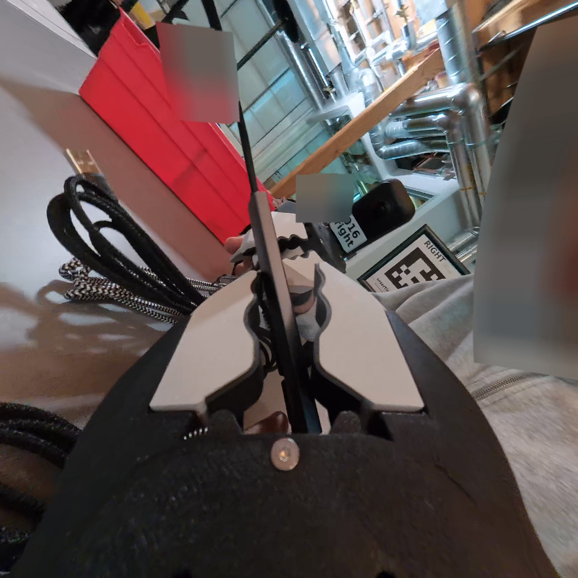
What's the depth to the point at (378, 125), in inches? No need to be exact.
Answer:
I'd estimate 141 in.
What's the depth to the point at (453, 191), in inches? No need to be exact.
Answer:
I'd estimate 114 in.
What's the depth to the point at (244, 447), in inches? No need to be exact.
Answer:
I'd estimate 2 in.
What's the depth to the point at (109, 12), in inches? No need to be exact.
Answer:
I'd estimate 100 in.
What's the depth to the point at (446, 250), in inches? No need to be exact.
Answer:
I'd estimate 34 in.
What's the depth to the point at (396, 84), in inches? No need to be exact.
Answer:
I'd estimate 98 in.
